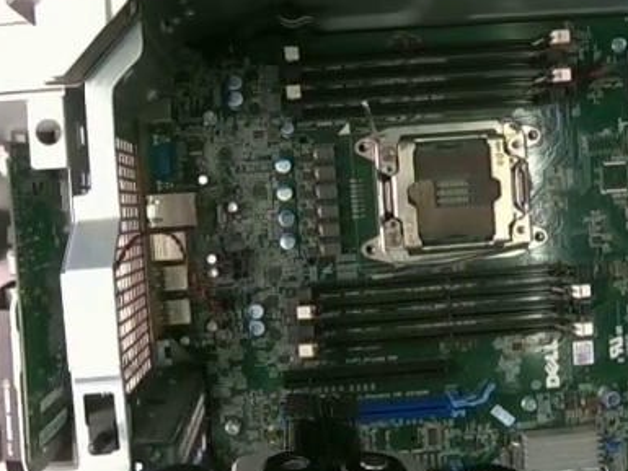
the CPU socket depth (from camera): 35.1 cm
